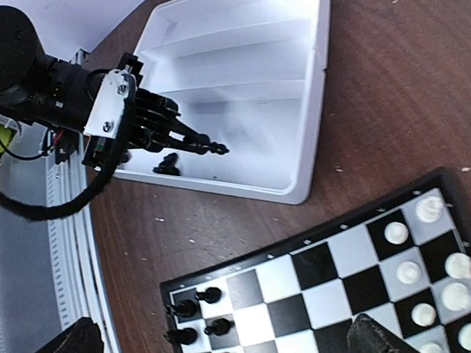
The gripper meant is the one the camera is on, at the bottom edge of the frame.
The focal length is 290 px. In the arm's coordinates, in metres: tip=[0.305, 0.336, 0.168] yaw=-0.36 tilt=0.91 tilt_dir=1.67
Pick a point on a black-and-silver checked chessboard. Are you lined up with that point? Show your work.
Black-and-silver checked chessboard: at (294, 295)
Where the gripper would land if lowered vertically: (313, 307)
Error right in the image ≈ -0.015 m
Error up in the image ≈ 0.011 m
Image right, in the arm's axes = (cos(yaw), sin(yaw)) = (cos(-0.36), sin(-0.36)) = (0.936, -0.352)
Image up, in the arm's axes = (-sin(yaw), cos(yaw)) = (0.352, 0.936)
Move = error right × image right + error up × image up = -0.015 × (0.936, -0.352) + 0.011 × (0.352, 0.936) = (-0.010, 0.016) m
Target = tip + move = (0.305, 0.336) + (-0.010, 0.016) = (0.295, 0.352) m
Length of the move = √((-0.010)² + 0.016²) = 0.019 m
Lined up (within 0.02 m)? 0.019 < 0.02, so yes
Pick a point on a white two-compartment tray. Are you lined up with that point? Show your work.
White two-compartment tray: at (236, 49)
Where the gripper would land if lowered vertically: (313, 307)
Error right in the image ≈ -0.057 m
Error up in the image ≈ 0.291 m
Image right, in the arm's axes = (cos(yaw), sin(yaw)) = (cos(-0.36), sin(-0.36)) = (0.936, -0.352)
Image up, in the arm's axes = (-sin(yaw), cos(yaw)) = (0.352, 0.936)
Move = error right × image right + error up × image up = -0.057 × (0.936, -0.352) + 0.291 × (0.352, 0.936) = (0.049, 0.292) m
Target = tip + move = (0.305, 0.336) + (0.049, 0.292) = (0.354, 0.628) m
Length of the move = √(0.049² + 0.292²) = 0.296 m
Lined up (within 0.02 m)? 0.296 ≥ 0.02, so no
